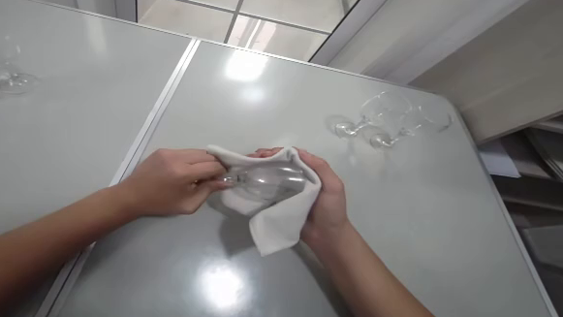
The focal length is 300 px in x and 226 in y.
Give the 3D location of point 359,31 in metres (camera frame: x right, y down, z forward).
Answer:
(0.254, -0.526, 0.890)

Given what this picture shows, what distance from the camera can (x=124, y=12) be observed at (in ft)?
2.68

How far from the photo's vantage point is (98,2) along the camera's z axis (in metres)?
0.74

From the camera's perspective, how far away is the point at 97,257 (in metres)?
0.36

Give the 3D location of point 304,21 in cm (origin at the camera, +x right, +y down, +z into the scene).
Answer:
(17.6, -119.6, 181.5)

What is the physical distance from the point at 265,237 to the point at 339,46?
0.89m

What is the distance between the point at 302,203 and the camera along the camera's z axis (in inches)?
13.97

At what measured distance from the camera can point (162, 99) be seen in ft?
1.56

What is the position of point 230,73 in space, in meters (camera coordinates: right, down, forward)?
(-0.561, -1.255, 3.182)

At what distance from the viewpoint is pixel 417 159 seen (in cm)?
58.6

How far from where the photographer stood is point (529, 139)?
93.1cm

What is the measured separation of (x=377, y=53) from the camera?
834 mm

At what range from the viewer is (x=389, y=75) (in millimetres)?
817

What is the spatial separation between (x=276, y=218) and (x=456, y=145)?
441mm
